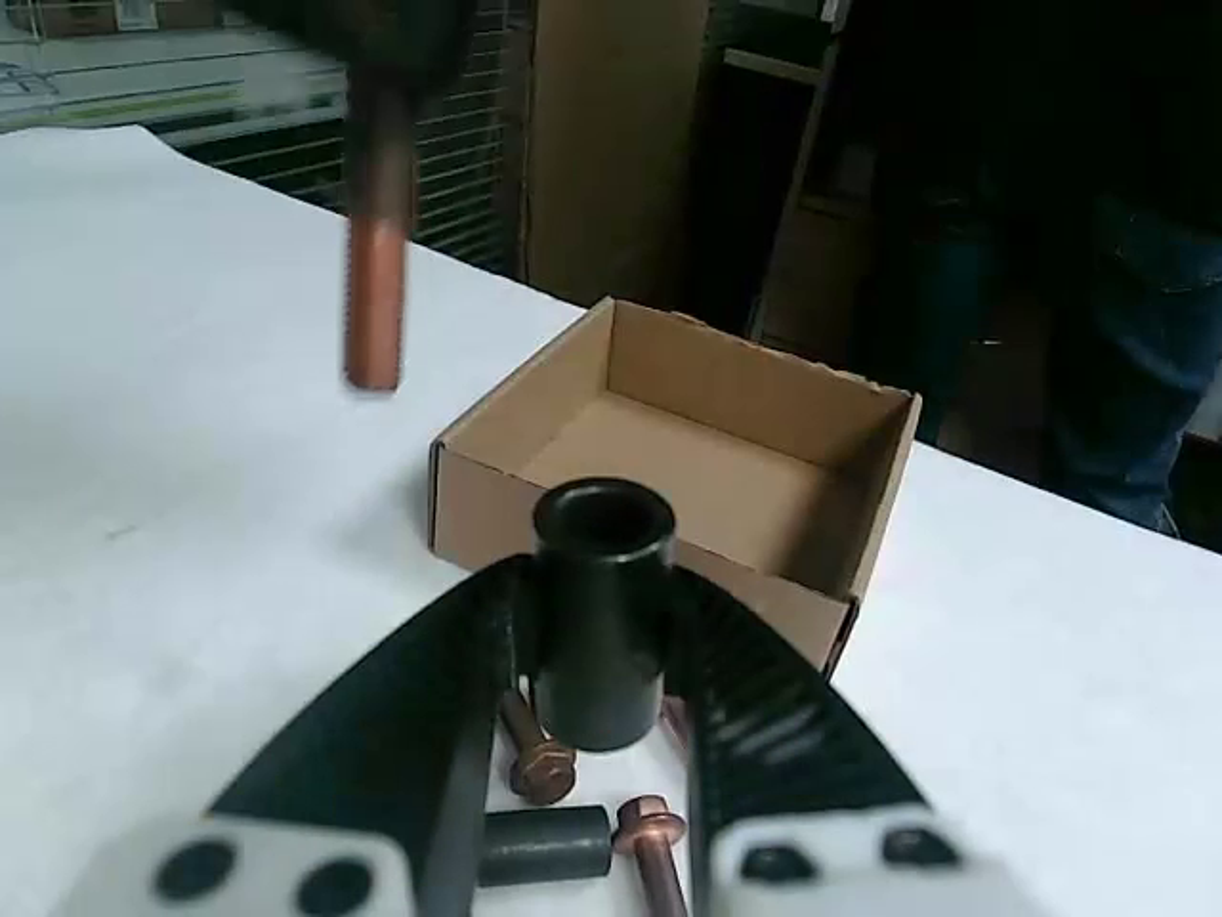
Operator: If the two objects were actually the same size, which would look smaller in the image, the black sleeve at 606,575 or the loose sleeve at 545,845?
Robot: the loose sleeve
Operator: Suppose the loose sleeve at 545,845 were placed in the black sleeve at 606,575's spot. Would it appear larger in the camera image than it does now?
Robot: yes
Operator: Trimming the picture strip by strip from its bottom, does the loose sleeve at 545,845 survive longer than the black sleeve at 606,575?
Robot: no
